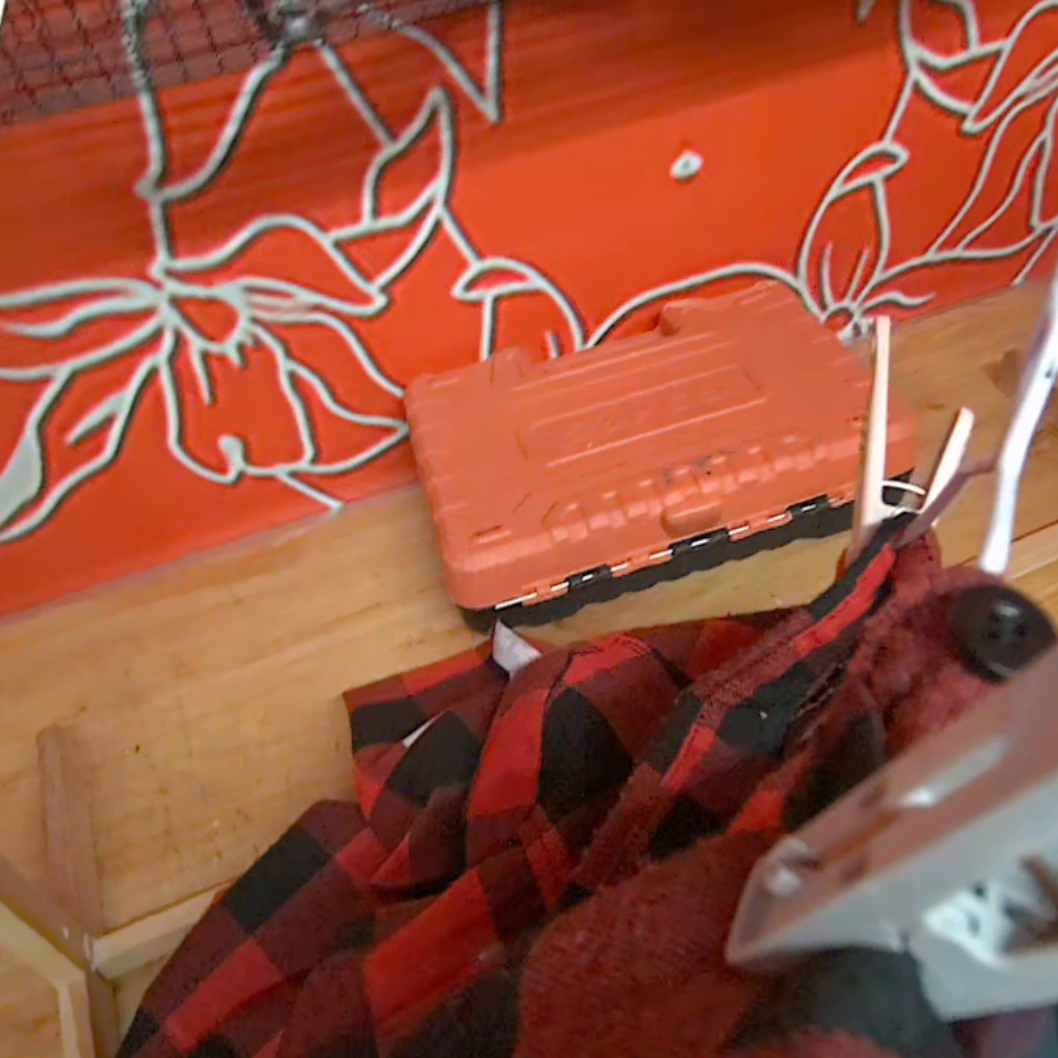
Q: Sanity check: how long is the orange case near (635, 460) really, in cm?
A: 25.8 centimetres.
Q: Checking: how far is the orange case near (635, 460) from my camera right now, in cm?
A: 48.5 centimetres.
